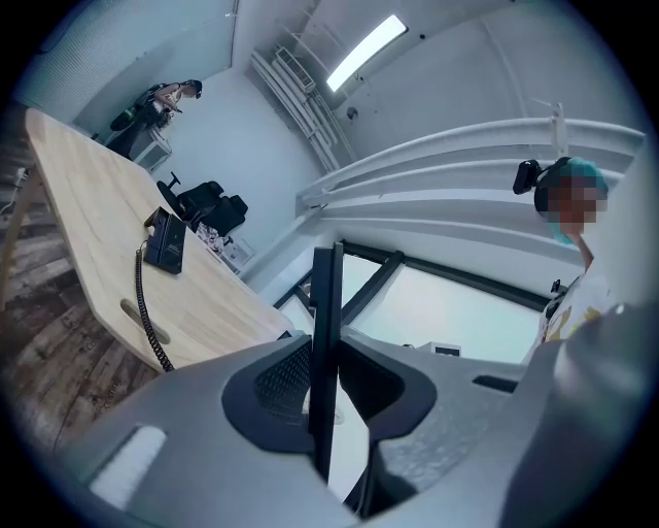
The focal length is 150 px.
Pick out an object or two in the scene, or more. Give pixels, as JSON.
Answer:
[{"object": "handset", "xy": [323, 308]}]

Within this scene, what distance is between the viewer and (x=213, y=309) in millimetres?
430

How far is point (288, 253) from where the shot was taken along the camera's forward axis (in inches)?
86.91

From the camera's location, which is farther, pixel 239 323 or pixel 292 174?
pixel 292 174

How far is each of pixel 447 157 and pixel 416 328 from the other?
1795 mm

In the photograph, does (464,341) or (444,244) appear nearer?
(464,341)

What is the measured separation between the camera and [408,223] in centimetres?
116.9

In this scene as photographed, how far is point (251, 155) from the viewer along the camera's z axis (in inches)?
85.97

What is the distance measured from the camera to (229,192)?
217.3 centimetres

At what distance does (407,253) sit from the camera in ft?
4.24

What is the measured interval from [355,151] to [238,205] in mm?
2259

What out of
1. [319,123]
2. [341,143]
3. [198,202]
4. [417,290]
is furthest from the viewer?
[341,143]

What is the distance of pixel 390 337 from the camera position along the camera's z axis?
38.11 inches

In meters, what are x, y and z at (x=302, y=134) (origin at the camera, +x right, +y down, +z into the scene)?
(-0.502, -2.418, 2.481)

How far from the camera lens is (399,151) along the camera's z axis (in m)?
0.85

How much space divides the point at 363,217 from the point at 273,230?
172.0 cm

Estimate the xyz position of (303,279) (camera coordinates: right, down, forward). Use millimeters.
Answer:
(-320, 241, 1945)

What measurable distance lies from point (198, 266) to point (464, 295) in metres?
1.51
